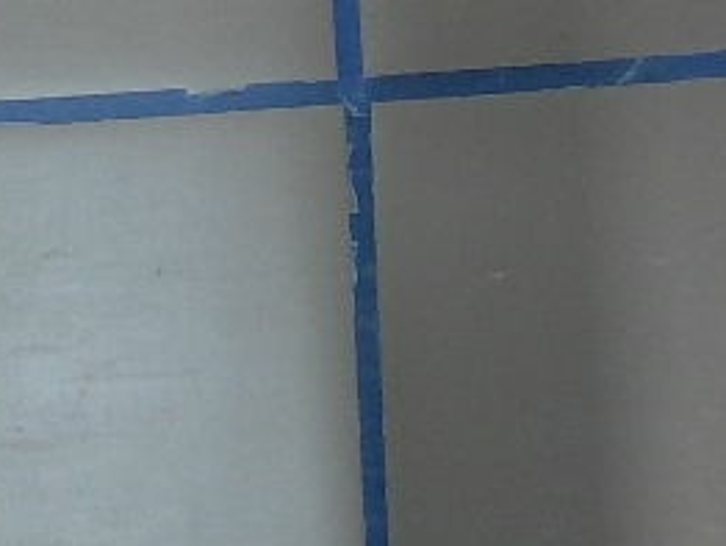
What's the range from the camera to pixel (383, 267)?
497 millimeters

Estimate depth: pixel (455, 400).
509 millimeters

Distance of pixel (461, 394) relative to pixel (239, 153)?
128 millimeters

